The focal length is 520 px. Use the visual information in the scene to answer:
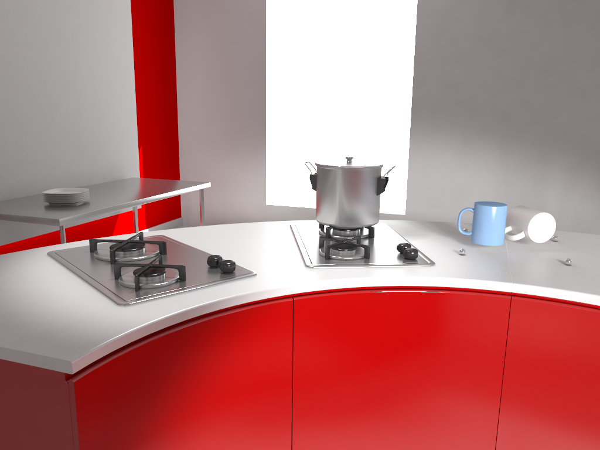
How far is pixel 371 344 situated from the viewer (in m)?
1.13

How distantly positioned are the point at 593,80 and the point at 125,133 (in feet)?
12.3

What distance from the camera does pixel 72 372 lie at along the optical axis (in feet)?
2.35

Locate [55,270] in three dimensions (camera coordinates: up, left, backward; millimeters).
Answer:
(-98, 522, -1112)

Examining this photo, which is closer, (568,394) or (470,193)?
(568,394)

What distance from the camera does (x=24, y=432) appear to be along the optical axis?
0.77m

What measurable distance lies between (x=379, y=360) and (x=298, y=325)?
21cm

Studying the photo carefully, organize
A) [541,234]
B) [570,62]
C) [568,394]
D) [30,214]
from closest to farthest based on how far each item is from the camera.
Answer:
[568,394] < [541,234] < [30,214] < [570,62]

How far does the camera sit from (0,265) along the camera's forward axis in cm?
114

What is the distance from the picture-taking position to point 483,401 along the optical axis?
1.14 meters

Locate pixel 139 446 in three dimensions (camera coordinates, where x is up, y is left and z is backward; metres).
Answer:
(-0.37, 0.27, -0.86)

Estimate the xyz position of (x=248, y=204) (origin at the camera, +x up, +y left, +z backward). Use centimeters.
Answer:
(21, 53, -535)

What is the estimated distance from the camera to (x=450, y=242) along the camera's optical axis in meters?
1.40

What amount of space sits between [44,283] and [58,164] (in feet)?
9.24

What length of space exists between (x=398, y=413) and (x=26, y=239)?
337 centimetres

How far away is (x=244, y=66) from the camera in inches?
200

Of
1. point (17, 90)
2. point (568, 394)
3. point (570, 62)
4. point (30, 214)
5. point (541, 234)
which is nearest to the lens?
point (568, 394)

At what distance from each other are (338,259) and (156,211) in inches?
169

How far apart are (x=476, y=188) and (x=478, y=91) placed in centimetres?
83

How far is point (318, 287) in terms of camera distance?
107 centimetres

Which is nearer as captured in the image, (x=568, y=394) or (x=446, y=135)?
(x=568, y=394)

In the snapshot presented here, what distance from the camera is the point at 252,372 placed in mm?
1034

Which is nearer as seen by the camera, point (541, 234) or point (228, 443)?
point (228, 443)
